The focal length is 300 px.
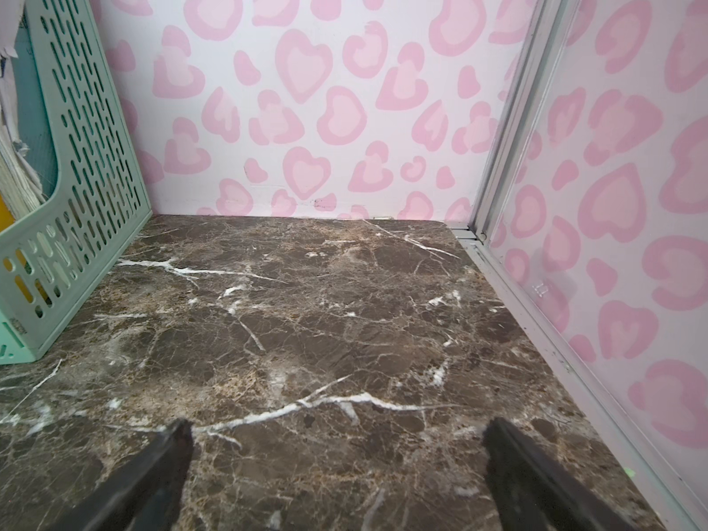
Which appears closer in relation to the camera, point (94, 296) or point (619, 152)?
point (94, 296)

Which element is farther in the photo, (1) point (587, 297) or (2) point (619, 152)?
(1) point (587, 297)

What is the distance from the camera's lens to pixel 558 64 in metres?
0.391

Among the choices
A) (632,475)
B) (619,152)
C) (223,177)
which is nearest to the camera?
(632,475)

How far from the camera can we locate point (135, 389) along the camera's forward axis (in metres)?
0.212

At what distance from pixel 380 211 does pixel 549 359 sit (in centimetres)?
31.2

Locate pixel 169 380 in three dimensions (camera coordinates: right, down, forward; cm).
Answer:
(-14.2, 8.2, 22.0)

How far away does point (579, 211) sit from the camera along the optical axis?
0.362 m

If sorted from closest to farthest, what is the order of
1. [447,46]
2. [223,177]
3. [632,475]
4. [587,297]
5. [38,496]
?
[38,496] < [632,475] < [587,297] < [447,46] < [223,177]

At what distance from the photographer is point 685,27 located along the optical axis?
0.869 ft

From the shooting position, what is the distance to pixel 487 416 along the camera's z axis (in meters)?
0.228

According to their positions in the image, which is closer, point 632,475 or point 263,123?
point 632,475

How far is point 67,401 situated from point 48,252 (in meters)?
0.123

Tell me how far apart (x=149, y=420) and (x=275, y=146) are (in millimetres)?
360

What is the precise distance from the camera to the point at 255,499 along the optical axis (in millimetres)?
170

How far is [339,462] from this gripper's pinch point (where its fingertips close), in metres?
0.117

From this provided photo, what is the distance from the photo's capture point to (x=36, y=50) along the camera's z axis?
233 mm

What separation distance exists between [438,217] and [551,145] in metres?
0.184

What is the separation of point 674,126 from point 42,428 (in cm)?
53.4

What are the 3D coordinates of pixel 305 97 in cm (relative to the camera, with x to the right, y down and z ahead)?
(-7.0, -22.0, 41.5)

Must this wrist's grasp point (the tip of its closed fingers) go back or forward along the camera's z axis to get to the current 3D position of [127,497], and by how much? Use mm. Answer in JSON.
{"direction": "back", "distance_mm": 31}

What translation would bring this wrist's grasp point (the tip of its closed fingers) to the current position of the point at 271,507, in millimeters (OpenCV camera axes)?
(-44, 79, 73)

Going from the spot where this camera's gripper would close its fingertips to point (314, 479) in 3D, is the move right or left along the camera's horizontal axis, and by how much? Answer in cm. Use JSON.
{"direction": "left", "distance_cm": 2.0}

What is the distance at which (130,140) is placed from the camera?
0.371m

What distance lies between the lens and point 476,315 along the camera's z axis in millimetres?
315

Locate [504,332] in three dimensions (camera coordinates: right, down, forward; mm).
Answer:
(147, 62, 300)

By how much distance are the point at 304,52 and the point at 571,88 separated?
13.10 inches
